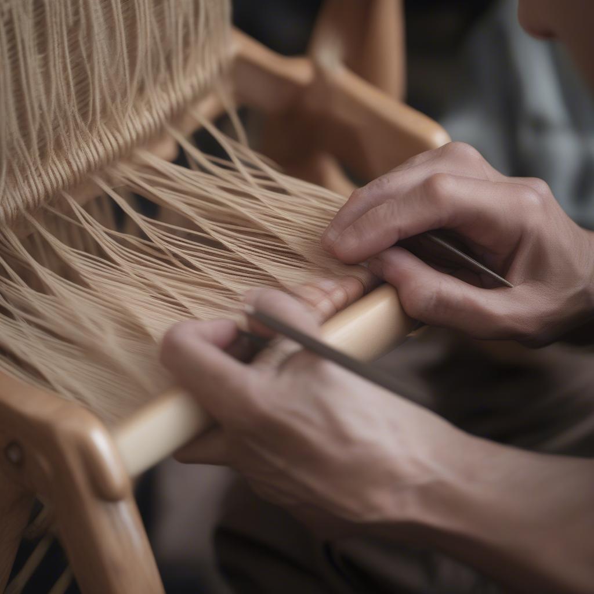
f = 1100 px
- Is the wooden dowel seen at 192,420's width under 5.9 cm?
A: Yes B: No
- A: Yes
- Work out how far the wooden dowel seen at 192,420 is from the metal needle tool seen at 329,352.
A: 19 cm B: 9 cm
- B: 9 cm
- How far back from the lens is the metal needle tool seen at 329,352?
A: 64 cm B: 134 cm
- A: 64 cm
